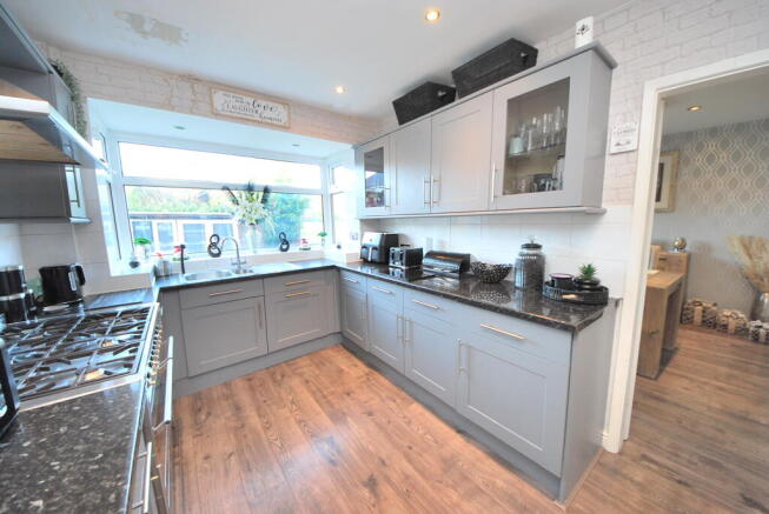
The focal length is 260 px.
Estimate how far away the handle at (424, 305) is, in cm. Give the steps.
Endpoints: (412, 300), (439, 308)
Actual span: about 19.9 cm
Span in pixels = sqrt((439 - 412)^2 + (308 - 300)^2) = 28 px
Distance from the camera = focal length * actual span / span in pixels = 260 * 19.9 / 28 = 184.8 cm
